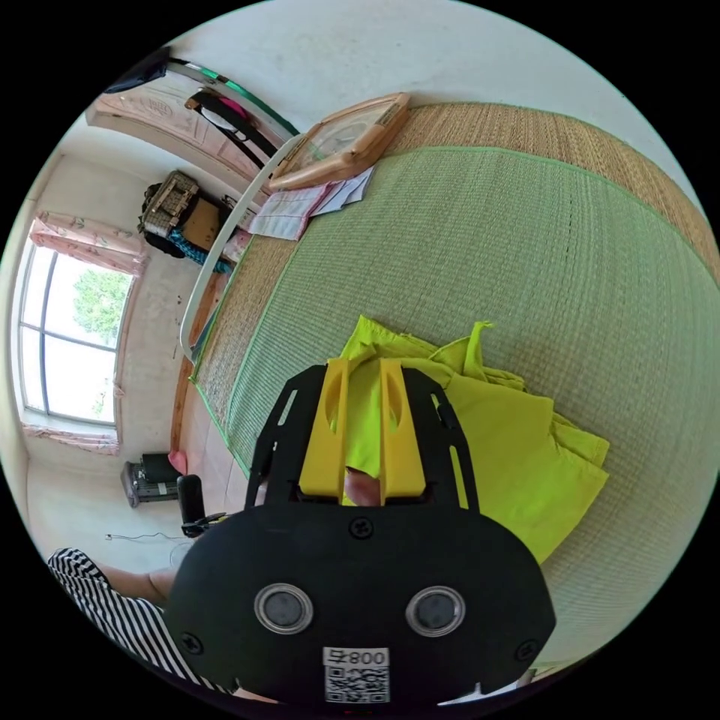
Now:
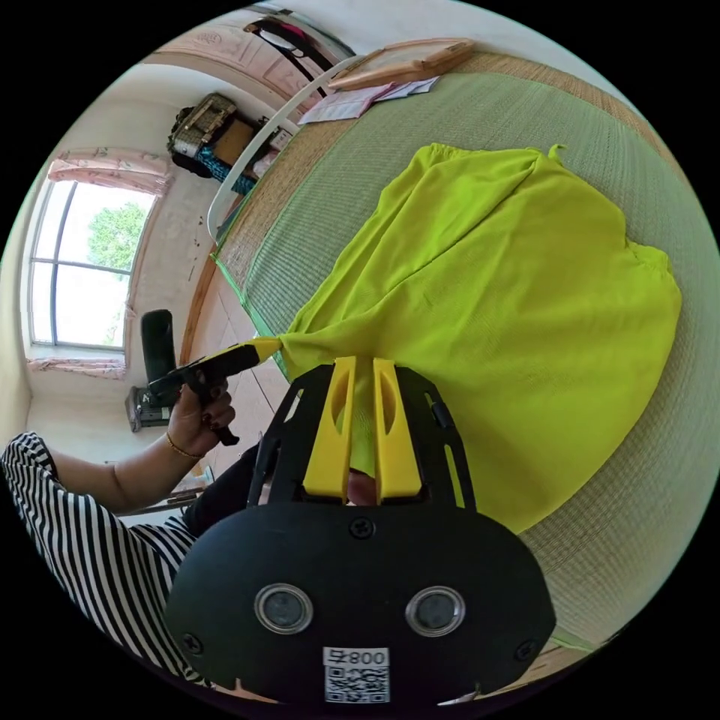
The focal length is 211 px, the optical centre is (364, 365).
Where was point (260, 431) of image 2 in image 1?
hidden
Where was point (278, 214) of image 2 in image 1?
[242, 358]
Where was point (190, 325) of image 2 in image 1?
[179, 402]
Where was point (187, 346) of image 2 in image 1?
[177, 422]
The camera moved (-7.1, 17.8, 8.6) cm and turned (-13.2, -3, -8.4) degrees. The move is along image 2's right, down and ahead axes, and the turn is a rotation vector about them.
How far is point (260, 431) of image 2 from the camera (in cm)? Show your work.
Same point in image 1: hidden, so can't triangulate
Depth ~ 138.0 cm
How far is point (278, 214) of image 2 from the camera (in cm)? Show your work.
Same point in image 1: (242, 358)
Lens distortion: too large to triangulate
Depth ~ 39.1 cm
